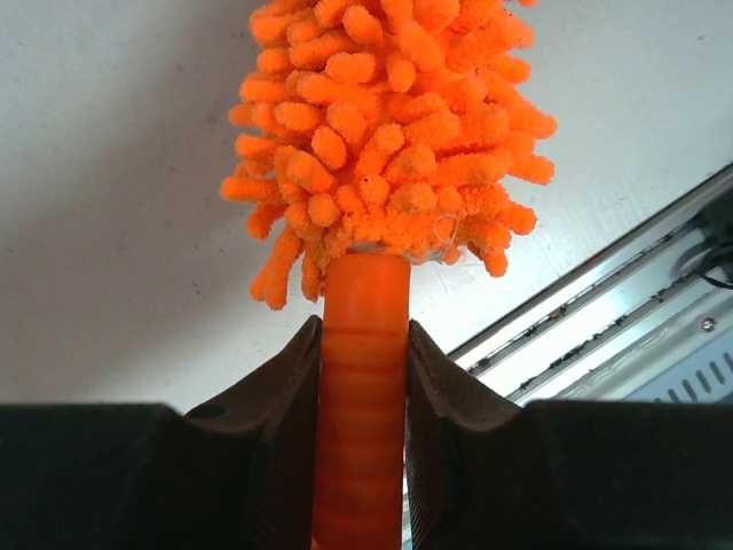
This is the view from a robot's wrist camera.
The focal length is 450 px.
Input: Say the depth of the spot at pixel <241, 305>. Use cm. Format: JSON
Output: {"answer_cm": 28.2}
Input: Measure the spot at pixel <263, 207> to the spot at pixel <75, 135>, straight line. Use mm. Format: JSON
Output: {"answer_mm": 207}
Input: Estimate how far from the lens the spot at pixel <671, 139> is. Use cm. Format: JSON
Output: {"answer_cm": 28.4}
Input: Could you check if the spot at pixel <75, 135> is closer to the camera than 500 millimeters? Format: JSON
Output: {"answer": true}
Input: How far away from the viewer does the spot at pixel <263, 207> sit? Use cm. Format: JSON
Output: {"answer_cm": 13.2}
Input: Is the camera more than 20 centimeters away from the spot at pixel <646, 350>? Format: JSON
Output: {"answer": true}
